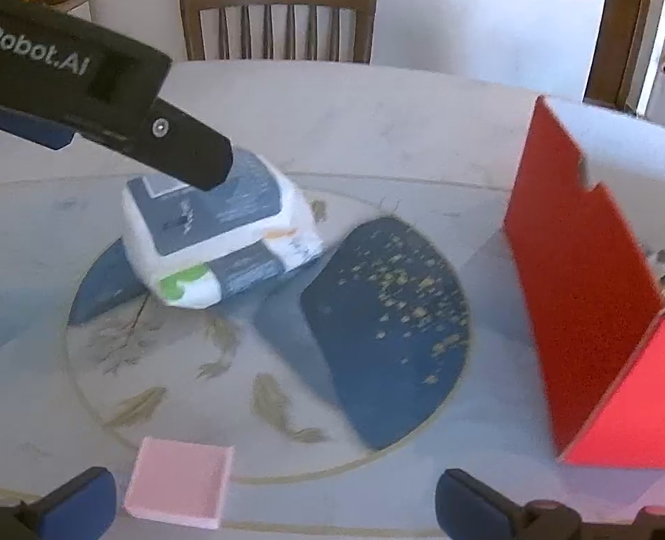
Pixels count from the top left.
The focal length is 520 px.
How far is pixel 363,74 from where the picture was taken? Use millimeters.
Its depth is about 623 mm.
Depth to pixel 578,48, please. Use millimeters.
Close to 1200 mm.
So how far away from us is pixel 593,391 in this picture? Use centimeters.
About 21 cm.
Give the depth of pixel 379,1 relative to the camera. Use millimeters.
Its depth is about 1164 mm.
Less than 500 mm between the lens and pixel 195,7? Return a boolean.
false
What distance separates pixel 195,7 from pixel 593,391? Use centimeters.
Just about 120 cm.
